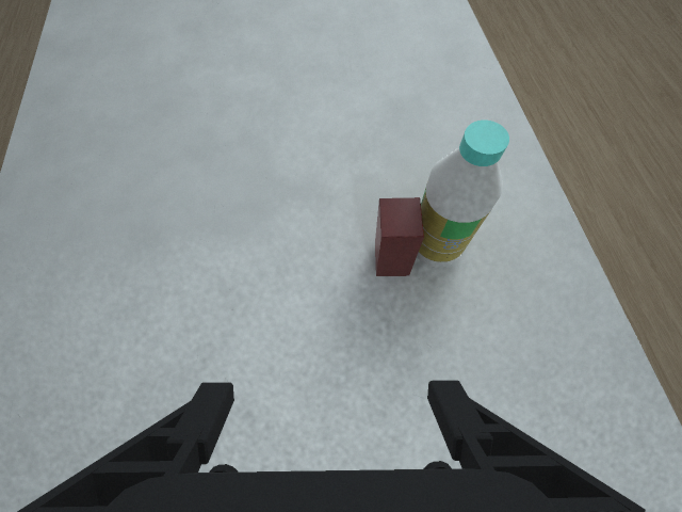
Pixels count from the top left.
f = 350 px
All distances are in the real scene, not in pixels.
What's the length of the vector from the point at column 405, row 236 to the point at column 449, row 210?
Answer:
1.6 in.
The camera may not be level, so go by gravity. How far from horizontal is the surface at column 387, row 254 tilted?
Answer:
90°.
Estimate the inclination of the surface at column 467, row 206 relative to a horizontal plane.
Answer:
65°.
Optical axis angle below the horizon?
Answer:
66°.
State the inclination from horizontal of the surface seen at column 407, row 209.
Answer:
0°.
